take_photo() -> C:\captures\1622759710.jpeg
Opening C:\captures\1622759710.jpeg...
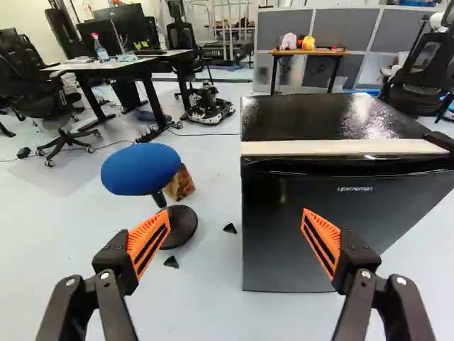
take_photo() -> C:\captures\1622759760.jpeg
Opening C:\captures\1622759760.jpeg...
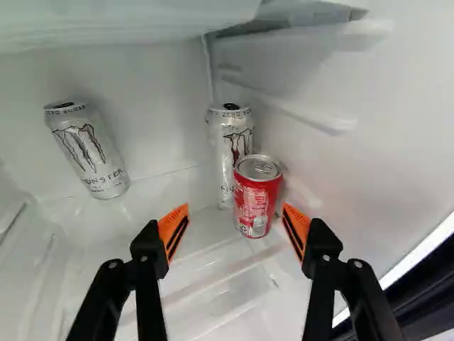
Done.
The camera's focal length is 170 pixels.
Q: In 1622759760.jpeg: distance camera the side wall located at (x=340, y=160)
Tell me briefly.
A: 0.15 meters, roughly.
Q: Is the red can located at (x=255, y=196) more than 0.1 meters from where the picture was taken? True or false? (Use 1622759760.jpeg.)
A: True.
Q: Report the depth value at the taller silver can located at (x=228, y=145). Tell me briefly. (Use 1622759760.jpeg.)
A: Roughly 0.21 meters from the viewpoint.
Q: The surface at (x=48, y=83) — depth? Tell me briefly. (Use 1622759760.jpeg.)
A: 0.24 meters from the camera.
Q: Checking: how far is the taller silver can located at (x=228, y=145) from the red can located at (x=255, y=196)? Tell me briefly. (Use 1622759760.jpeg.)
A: Looks like 0.07 meters.
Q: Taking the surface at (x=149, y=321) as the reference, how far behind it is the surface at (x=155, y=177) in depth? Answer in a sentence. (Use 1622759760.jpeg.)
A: The surface at (x=155, y=177) sits 0.28 meters further back.
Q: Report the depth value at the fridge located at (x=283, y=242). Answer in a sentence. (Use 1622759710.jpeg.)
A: The camera is 0.50 meters from the fridge located at (x=283, y=242).
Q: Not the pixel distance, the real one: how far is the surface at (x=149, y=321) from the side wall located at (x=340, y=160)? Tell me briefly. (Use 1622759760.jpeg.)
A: Roughly 0.17 meters in a straight line.
